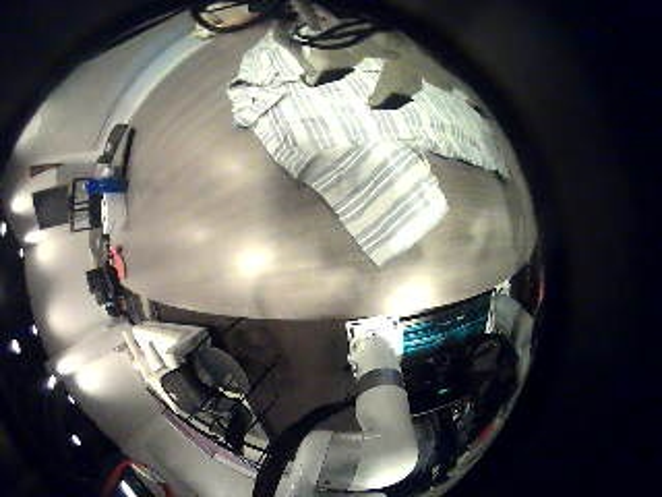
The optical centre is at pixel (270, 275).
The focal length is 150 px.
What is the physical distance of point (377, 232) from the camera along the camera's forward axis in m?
0.206

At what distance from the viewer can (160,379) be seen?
0.896 metres

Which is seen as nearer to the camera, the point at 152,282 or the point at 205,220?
the point at 205,220

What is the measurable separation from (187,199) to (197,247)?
0.429 ft

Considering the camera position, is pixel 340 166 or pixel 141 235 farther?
pixel 141 235

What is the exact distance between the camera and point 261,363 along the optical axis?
152.4 centimetres

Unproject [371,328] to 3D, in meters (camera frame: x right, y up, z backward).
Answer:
(0.240, -0.124, -0.313)

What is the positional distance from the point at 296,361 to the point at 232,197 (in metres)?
1.459

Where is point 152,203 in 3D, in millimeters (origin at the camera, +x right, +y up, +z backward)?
(-409, 250, -426)

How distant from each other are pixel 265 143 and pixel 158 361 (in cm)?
242.4

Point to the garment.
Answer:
(369, 141)

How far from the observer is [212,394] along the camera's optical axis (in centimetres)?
109.9

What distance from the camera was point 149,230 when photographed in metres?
0.463

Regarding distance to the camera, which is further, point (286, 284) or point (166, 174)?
point (166, 174)

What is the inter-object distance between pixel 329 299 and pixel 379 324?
16.8 cm

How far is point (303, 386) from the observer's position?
1.391m

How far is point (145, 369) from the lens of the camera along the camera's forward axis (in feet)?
6.393

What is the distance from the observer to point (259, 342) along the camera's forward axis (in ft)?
4.756
